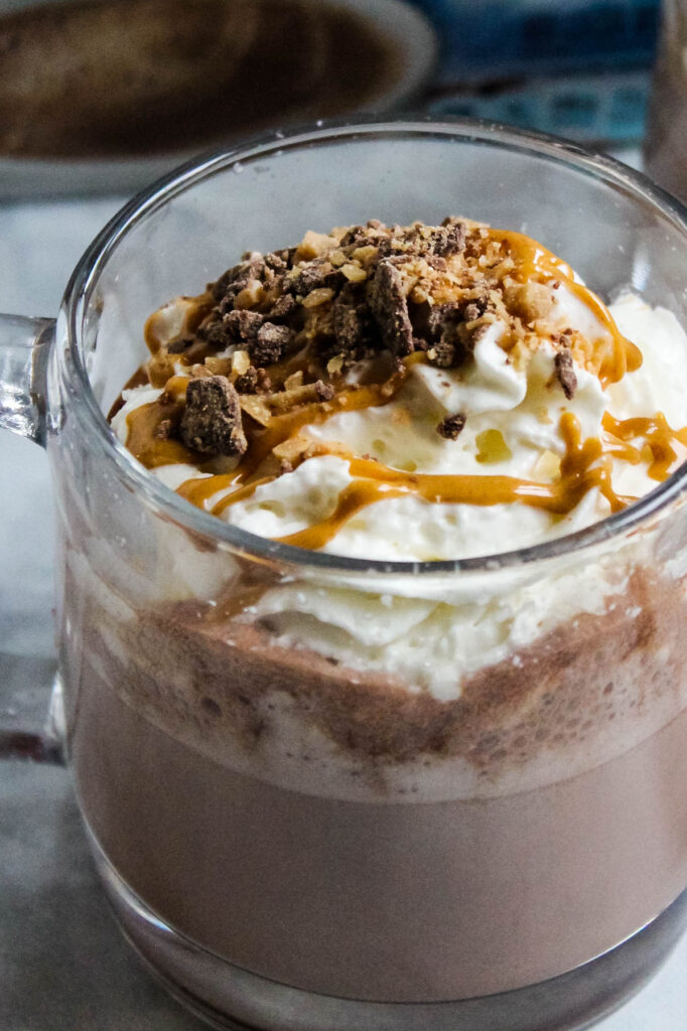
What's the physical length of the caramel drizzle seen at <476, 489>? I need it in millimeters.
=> 58
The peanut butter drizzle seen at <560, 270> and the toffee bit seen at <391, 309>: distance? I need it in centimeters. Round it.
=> 3
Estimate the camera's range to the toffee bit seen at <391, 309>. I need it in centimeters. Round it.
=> 25
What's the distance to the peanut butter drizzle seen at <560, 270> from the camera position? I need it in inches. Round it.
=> 10
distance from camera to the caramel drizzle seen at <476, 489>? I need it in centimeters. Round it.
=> 24
